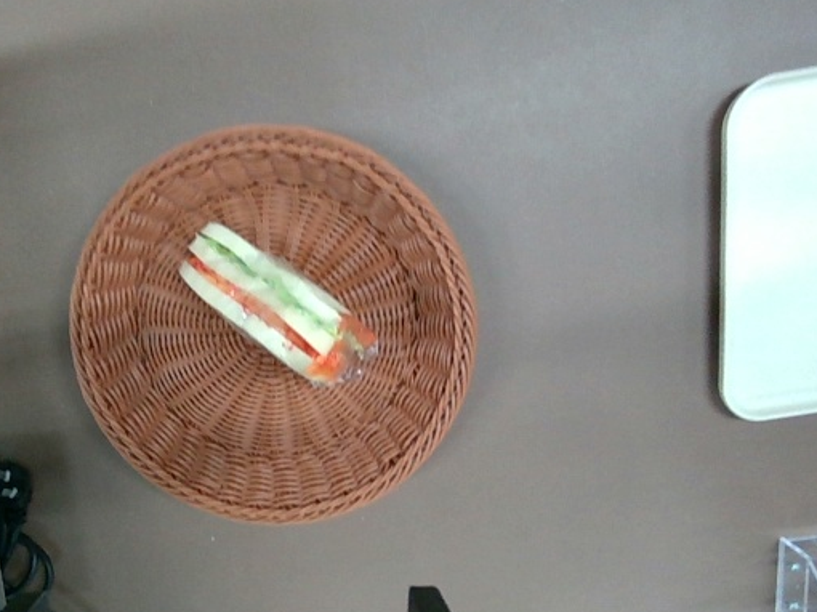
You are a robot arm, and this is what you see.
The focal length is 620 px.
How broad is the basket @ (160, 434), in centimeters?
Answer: 29.1 centimeters
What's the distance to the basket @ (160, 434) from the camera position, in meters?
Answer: 0.493 meters
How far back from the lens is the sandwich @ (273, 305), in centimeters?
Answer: 40.4 centimeters
